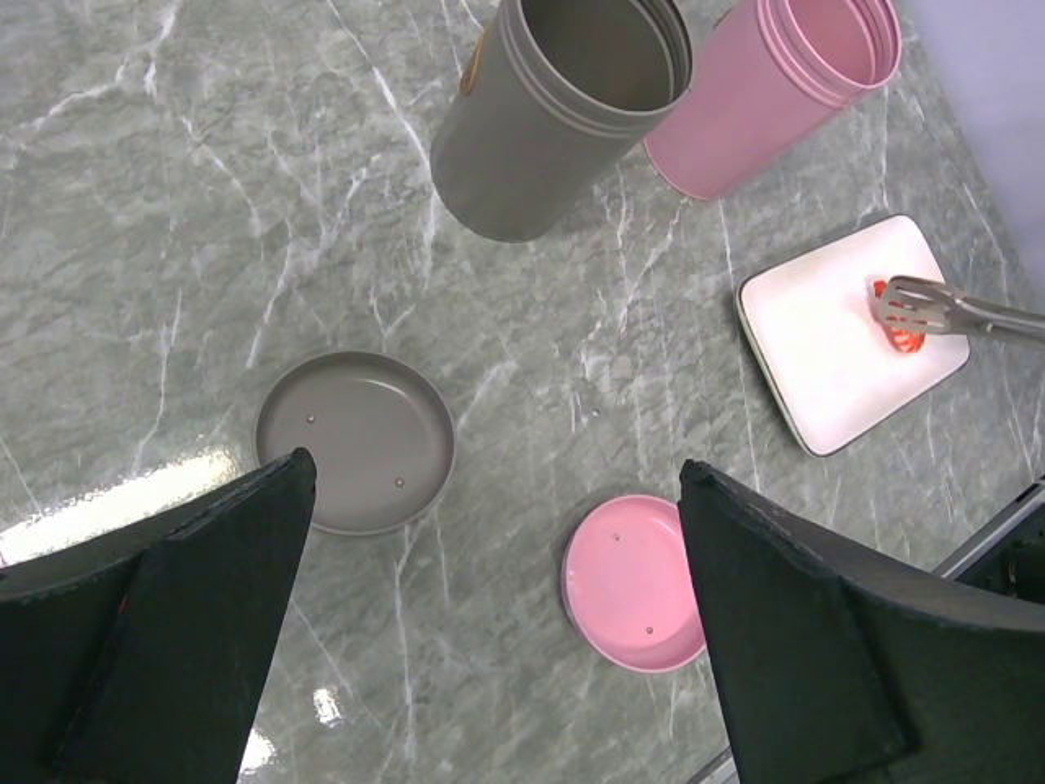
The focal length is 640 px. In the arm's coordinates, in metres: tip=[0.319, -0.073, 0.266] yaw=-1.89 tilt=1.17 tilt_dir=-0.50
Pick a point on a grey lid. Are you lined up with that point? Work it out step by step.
Grey lid: at (371, 420)
Going straight down, the gripper lands at: (350, 522)
Error right in the picture ≈ 0.007 m
Error up in the picture ≈ 0.060 m
Picture right, in the arm's axes = (cos(yaw), sin(yaw)) = (cos(-1.89), sin(-1.89)) = (-0.314, -0.949)
Picture up, in the arm's axes = (-sin(yaw), cos(yaw)) = (0.949, -0.314)
Move = error right · picture right + error up · picture up = 0.007 · (-0.314, -0.949) + 0.060 · (0.949, -0.314) = (0.055, -0.025) m
Target = tip + move = (0.319, -0.073) + (0.055, -0.025) = (0.374, -0.098) m
Length of the move = √(0.055² + (-0.025)²) = 0.060 m
Lined up (within 0.02 m)? 0.060 ≥ 0.02, so no
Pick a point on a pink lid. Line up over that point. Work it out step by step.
Pink lid: at (629, 600)
Going straight down, the gripper lands at: (350, 522)
Error right in the picture ≈ 0.186 m
Error up in the picture ≈ -0.046 m
Picture right, in the arm's axes = (cos(yaw), sin(yaw)) = (cos(-1.89), sin(-1.89)) = (-0.314, -0.949)
Picture up, in the arm's axes = (-sin(yaw), cos(yaw)) = (0.949, -0.314)
Move = error right · picture right + error up · picture up = 0.186 · (-0.314, -0.949) + (-0.046) · (0.949, -0.314) = (-0.102, -0.162) m
Target = tip + move = (0.319, -0.073) + (-0.102, -0.162) = (0.217, -0.235) m
Length of the move = √((-0.102)² + (-0.162)²) = 0.191 m
Lined up to begin with (within 0.02 m)? 0.191 ≥ 0.02, so no
